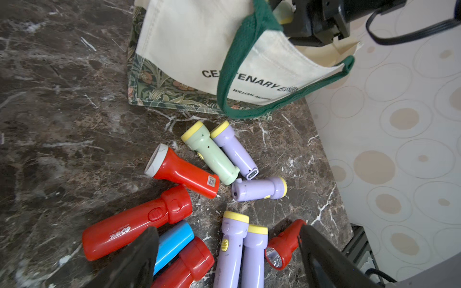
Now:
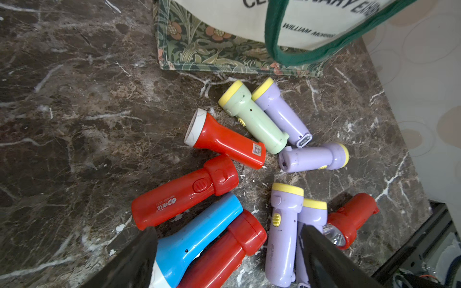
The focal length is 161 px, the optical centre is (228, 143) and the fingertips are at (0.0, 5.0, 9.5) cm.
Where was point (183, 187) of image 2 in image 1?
[139, 216]
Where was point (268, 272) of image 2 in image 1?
out of view
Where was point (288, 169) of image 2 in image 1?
[238, 198]
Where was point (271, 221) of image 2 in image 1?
[220, 247]
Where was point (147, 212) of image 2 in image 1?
[98, 241]
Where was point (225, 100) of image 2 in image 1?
[187, 137]
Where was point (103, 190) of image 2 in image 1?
[51, 220]
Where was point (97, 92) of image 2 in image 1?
[60, 120]
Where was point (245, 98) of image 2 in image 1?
[204, 136]
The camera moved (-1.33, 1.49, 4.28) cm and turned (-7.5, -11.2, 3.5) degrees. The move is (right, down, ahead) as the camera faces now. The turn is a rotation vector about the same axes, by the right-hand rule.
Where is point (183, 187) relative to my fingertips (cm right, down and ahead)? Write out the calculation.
In image 1: (139, 216)
Lens distortion: small
Without the rotation = (139, 216) rotated by (7.5, 11.2, -3.5) degrees = (183, 191)
Shift in y = 191 - 187 = 4 px, too small to triangulate
Estimated depth: about 18.2 cm
Right of the camera: about -5.0 cm
Down from the camera: about 4.6 cm
Offset = (right, down, depth) - fingertips = (-5.0, 4.6, 18.2) - (0.0, 5.0, 9.5) = (-5.0, -0.4, 8.7) cm
Between the fingers? no
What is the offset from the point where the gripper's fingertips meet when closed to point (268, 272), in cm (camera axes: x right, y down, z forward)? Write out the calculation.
In image 1: out of view, so can't triangulate
Estimated depth: about 21.4 cm
Right of the camera: about 5.3 cm
Down from the camera: about 15.9 cm
Offset = (right, down, depth) - fingertips = (5.3, 15.9, 21.4) - (0.0, 5.0, 9.5) = (5.3, 10.9, 11.9) cm
Between the fingers? no
